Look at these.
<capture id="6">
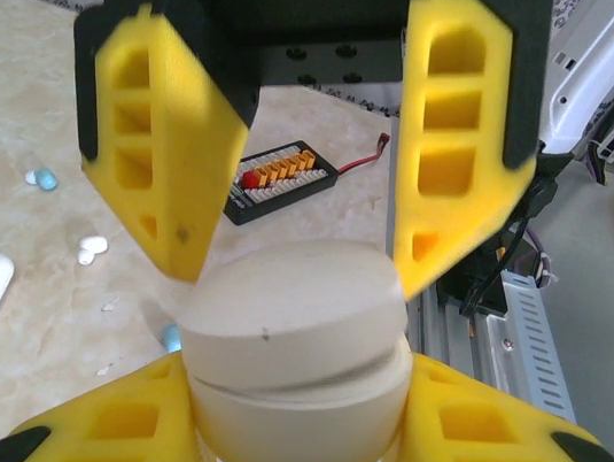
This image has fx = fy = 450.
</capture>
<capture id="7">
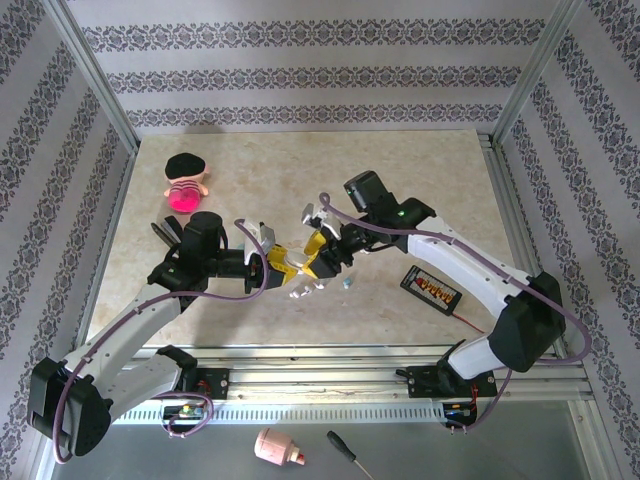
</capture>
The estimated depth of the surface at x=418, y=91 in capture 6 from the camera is 9 cm.
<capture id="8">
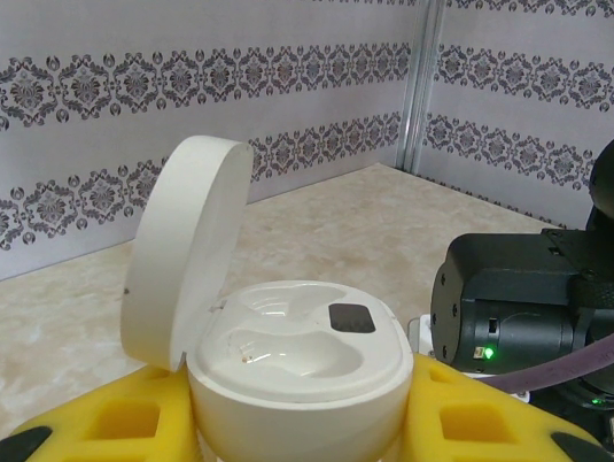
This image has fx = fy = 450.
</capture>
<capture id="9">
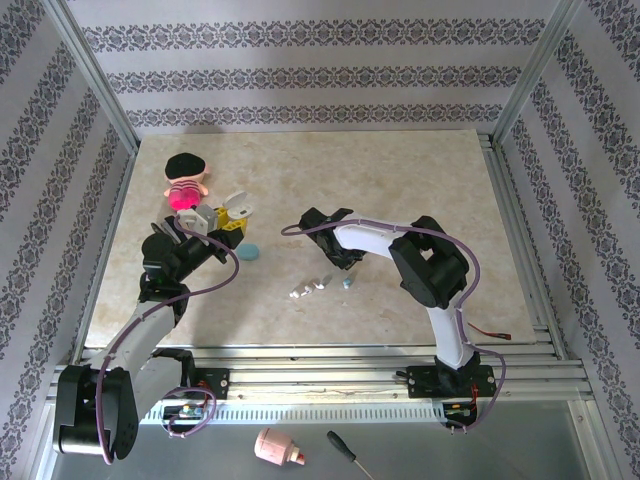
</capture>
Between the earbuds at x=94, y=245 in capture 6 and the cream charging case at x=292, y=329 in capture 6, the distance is 34 cm.
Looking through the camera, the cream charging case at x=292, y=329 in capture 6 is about 6 cm away.
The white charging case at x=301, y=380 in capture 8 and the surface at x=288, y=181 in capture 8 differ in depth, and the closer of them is the white charging case at x=301, y=380 in capture 8.
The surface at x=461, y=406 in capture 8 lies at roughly 7 cm from the camera.
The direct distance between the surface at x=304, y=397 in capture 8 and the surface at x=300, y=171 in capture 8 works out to 73 cm.
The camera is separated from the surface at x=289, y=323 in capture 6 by 6 cm.
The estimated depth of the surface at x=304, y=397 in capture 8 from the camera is 6 cm.
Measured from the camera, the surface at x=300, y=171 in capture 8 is 79 cm away.
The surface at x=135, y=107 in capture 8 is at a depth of 54 cm.
